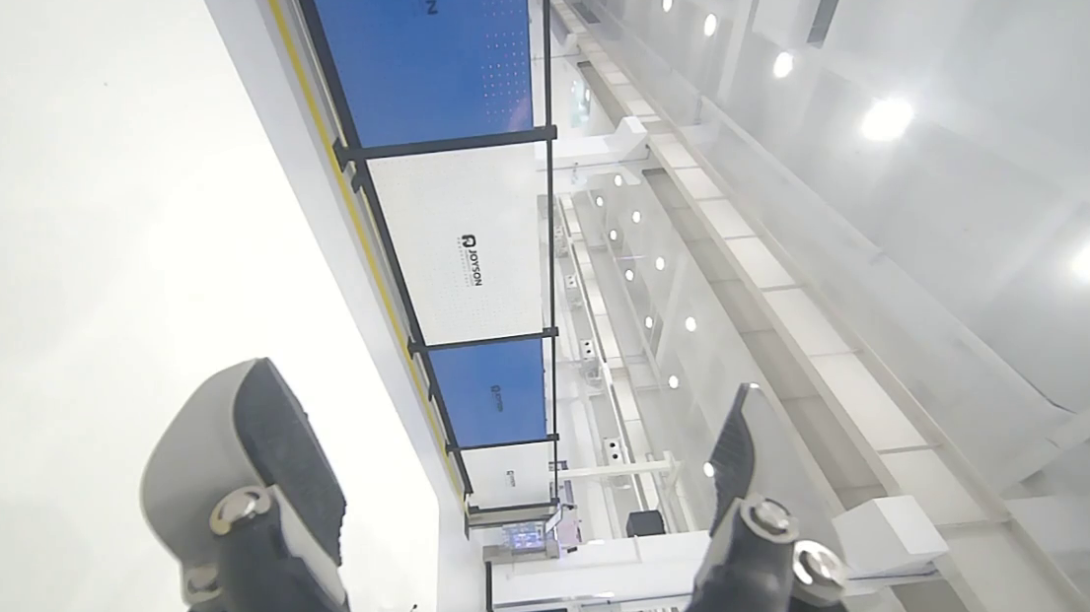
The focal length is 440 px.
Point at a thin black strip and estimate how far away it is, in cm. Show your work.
Location: (547, 132)
Edges: (339, 156), (557, 131)
Size in the image = sqrt((557 - 339)**2 + (156 - 131)**2) = 219 px
Actual size ~ 86.2 cm
Distance from the camera = focal length * actual size / size in the image = 440 * 86.2 / 219 = 173.2 cm
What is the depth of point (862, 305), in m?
3.204
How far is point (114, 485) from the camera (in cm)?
22.2
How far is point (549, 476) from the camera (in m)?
3.167
